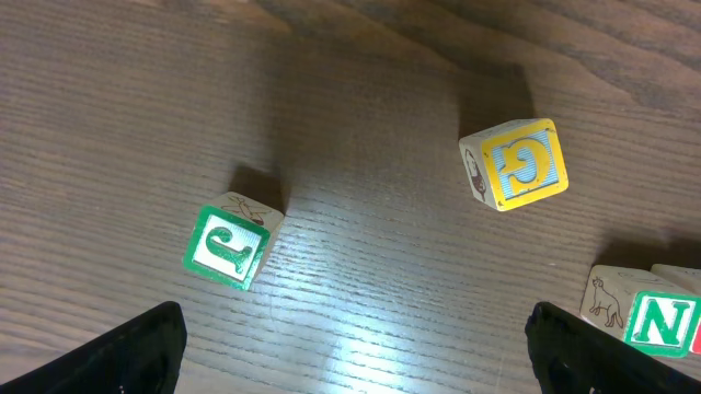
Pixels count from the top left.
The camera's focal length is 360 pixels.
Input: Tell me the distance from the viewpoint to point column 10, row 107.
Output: Depth: 16.6 centimeters.
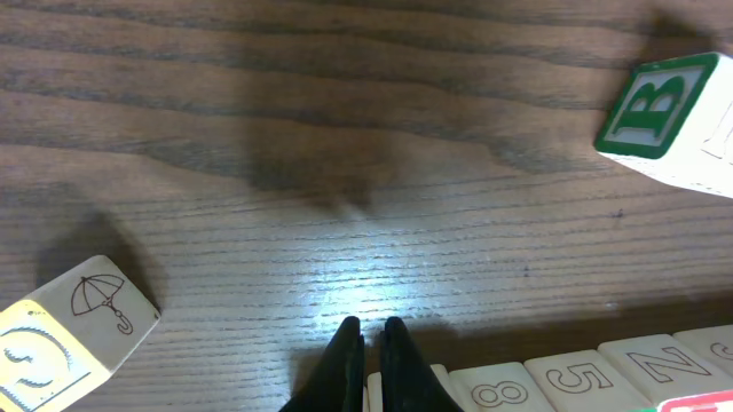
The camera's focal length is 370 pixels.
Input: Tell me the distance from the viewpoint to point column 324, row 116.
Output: Depth: 11.7 centimeters.
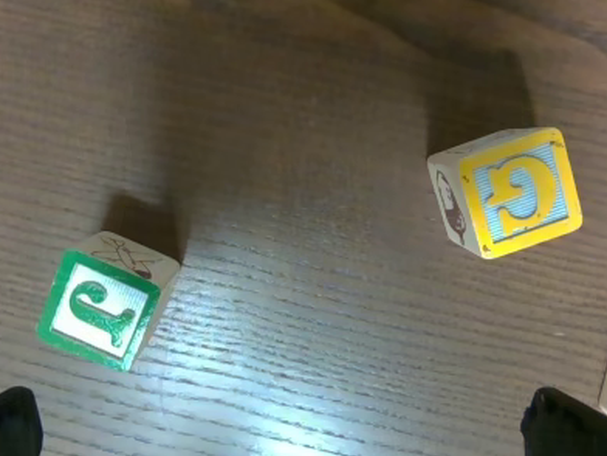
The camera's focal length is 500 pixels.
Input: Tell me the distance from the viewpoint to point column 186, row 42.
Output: Depth: 16.1 centimeters.
